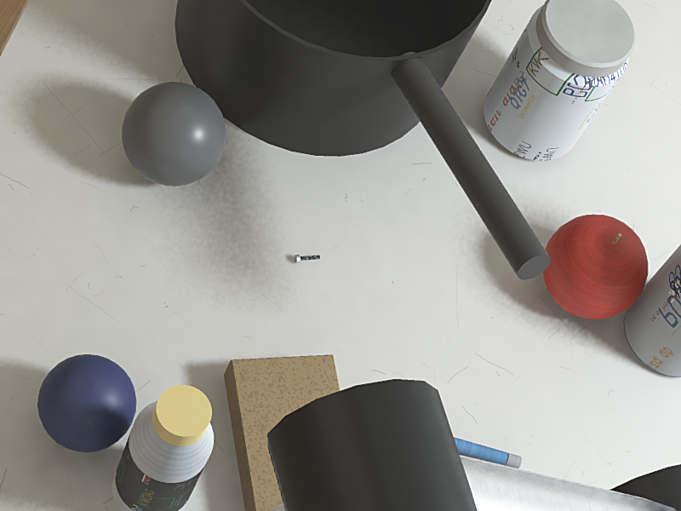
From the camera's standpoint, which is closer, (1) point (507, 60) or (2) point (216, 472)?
(2) point (216, 472)

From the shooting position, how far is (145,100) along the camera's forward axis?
1039 mm

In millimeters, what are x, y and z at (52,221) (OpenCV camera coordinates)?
(-182, -21, 1046)

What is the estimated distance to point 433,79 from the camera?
3.382 feet

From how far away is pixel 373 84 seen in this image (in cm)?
105.2

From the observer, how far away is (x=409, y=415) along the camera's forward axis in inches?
24.45

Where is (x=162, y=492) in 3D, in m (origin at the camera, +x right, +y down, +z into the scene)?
(-0.099, 0.132, 0.919)

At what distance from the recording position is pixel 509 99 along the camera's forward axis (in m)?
1.131

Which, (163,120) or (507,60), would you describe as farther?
(507,60)

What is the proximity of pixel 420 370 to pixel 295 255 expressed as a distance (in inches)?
4.31

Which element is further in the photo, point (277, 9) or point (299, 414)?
point (277, 9)

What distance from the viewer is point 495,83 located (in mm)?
1158

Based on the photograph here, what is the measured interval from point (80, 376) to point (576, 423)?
13.03 inches

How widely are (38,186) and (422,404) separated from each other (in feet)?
1.614

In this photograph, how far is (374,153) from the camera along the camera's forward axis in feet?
3.729

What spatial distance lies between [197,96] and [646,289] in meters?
0.319

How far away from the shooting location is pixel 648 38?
4.117 ft
